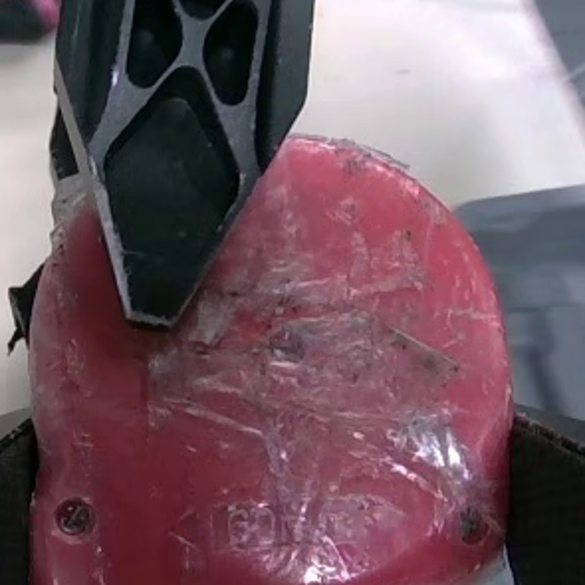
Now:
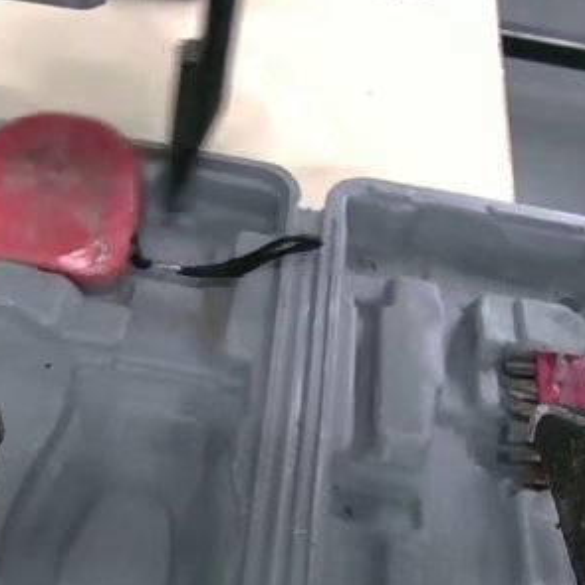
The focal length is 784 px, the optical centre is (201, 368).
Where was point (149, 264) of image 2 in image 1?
hidden
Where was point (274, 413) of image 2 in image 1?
hidden
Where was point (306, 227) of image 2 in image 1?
hidden
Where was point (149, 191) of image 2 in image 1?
hidden
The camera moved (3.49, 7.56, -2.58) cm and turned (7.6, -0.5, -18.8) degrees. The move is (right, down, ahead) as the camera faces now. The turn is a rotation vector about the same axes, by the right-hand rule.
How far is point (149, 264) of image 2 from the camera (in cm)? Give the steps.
In image 1: hidden, so can't triangulate
Depth ≈ 25.7 cm
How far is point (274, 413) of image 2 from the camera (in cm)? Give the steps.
In image 1: hidden, so can't triangulate
Depth ≈ 21.9 cm
